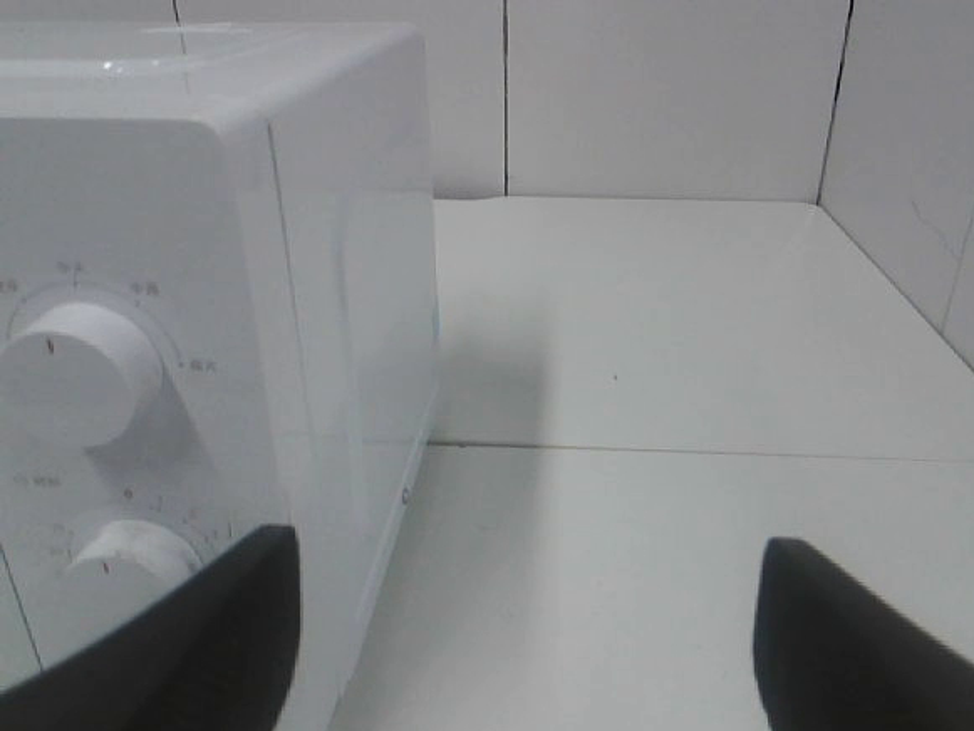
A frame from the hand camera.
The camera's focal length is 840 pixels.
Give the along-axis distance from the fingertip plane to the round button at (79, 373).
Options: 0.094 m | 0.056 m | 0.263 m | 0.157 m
0.094 m
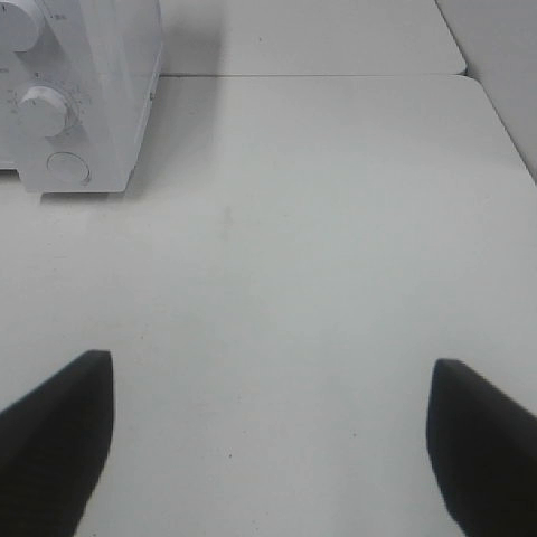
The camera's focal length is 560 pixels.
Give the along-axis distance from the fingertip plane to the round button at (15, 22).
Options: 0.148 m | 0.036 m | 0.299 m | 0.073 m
0.299 m
